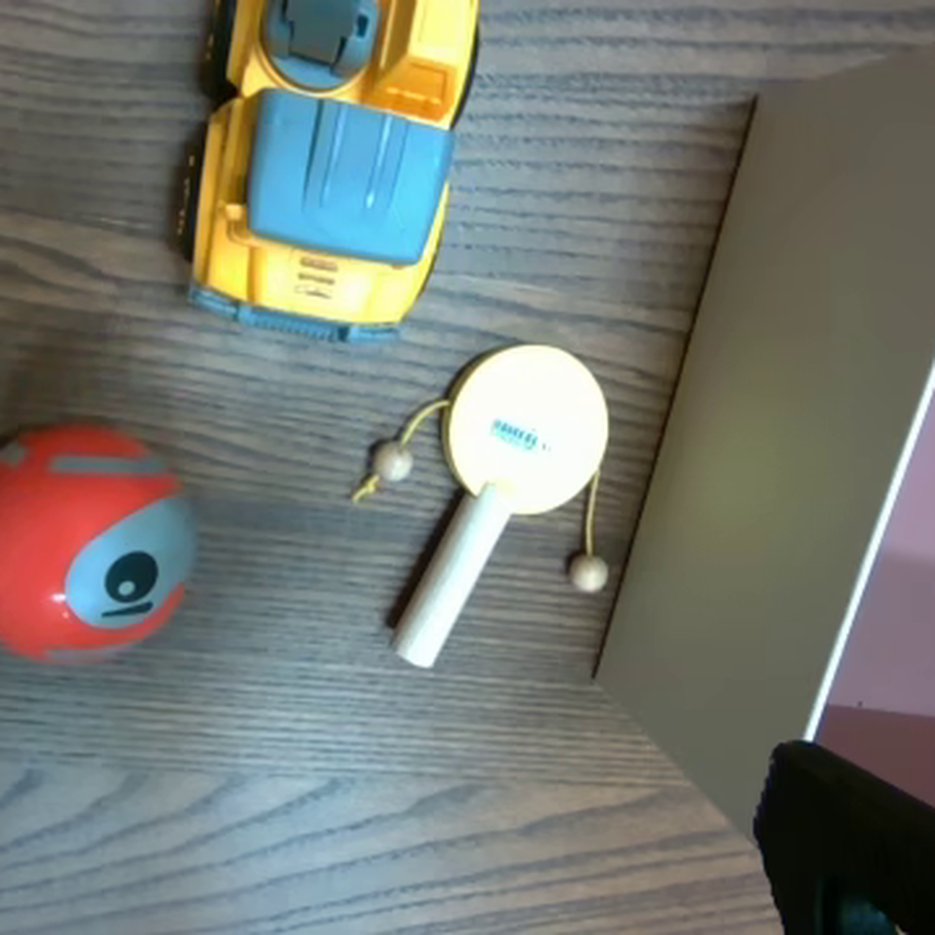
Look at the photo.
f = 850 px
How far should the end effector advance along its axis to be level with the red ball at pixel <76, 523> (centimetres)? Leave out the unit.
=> 9.1
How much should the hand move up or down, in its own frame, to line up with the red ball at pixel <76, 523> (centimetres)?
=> down by 2.0
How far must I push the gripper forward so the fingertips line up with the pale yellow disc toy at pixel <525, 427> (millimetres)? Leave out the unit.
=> 158
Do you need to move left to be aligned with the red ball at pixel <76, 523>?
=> Yes
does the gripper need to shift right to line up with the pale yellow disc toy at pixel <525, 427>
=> Yes
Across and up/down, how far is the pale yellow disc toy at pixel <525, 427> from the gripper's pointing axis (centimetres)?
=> right by 5.1, then down by 2.6
